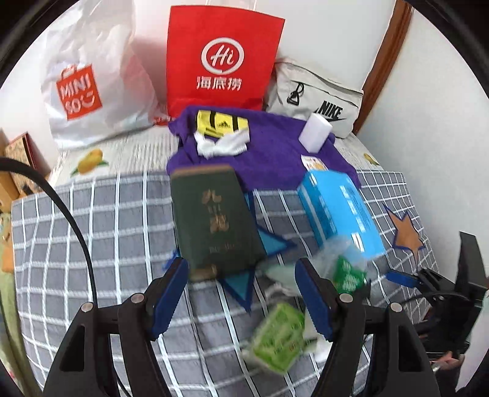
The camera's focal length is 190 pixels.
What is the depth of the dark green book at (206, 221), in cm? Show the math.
Physical size ≈ 7.8 cm
Endpoints: (175, 231), (248, 208)
Apparent size = √((248 - 175)² + (231 - 208)²) = 77 px
Depth = focal length × physical size / apparent size = 190 × 7.8 / 77 = 19.2 cm
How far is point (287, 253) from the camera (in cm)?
24.4
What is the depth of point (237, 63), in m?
0.30
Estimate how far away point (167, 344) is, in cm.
14.9
